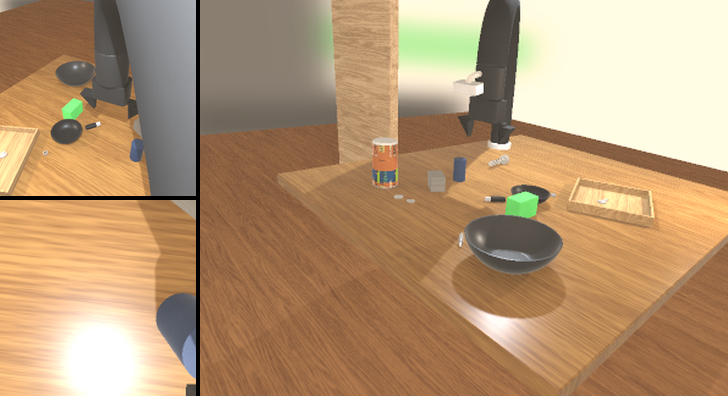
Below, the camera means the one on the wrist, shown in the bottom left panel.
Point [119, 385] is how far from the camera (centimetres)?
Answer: 28.3 cm
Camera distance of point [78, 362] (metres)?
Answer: 0.276 m
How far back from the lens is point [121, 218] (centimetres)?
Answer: 25.3 cm
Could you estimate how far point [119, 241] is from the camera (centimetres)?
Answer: 25.7 cm
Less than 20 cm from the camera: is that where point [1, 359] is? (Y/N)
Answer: N
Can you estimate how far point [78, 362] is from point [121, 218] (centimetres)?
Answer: 10.5 cm
